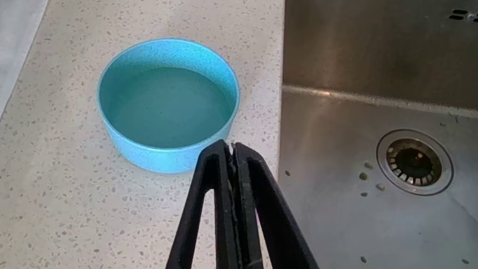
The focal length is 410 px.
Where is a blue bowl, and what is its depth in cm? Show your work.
Position in the image: (168, 97)
Edges: (117, 148), (216, 53)
Size in pixels = sqrt((216 - 117)^2 + (148 - 53)^2) = 137 px
Physical size ≈ 11.9 cm
Depth = focal length * physical size / size in pixels = 410 * 11.9 / 137 = 35.6 cm
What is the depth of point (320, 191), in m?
0.518
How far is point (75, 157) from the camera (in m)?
0.353
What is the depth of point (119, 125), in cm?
35.6
